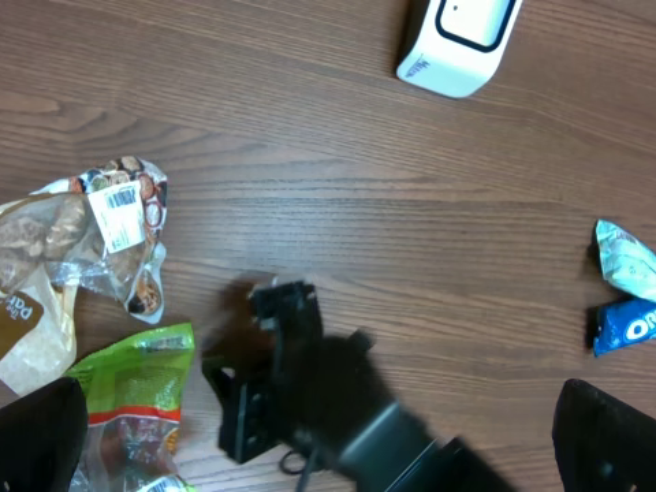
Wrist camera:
Would you say the packet at (x=52, y=250) is left or right of the gripper?
[1] right
[2] left
Answer:
2
Tell me whether the jaws would still fall short of the packet at (x=52, y=250) once pushed 500 millimetres along their axis.
[1] Yes
[2] No
Answer:
2
